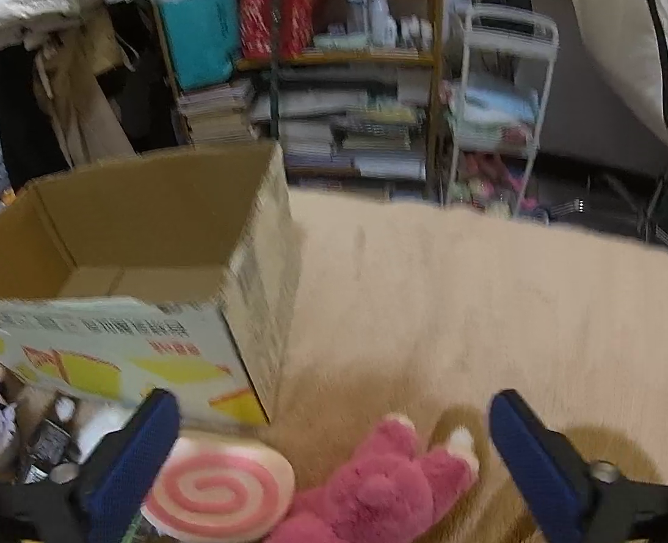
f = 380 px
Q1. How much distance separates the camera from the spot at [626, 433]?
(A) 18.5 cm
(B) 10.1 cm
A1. (A) 18.5 cm

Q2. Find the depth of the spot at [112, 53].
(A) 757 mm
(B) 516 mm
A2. (A) 757 mm

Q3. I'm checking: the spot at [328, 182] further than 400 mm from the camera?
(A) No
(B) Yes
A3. (B) Yes

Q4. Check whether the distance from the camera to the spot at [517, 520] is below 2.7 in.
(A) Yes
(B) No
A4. (B) No

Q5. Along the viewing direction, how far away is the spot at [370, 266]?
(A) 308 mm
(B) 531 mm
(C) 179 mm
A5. (A) 308 mm

